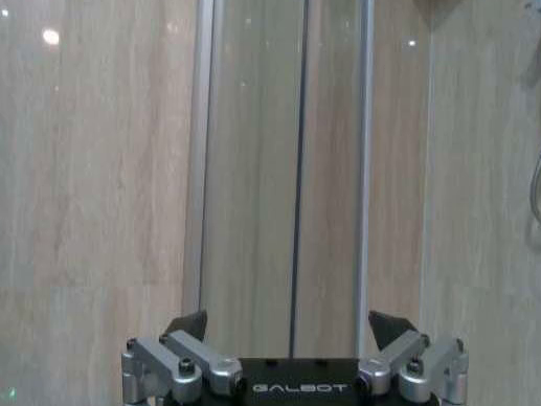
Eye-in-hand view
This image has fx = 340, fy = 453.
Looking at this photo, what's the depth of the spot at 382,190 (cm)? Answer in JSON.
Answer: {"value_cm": 111}
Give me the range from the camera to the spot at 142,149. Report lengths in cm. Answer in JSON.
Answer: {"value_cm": 73}
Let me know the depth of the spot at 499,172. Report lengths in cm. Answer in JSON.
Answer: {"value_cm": 102}
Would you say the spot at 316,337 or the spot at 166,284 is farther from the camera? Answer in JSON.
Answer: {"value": "spot at 316,337"}
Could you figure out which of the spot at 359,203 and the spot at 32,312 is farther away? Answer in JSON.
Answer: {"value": "spot at 32,312"}
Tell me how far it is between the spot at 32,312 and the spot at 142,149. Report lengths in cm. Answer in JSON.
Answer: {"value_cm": 31}
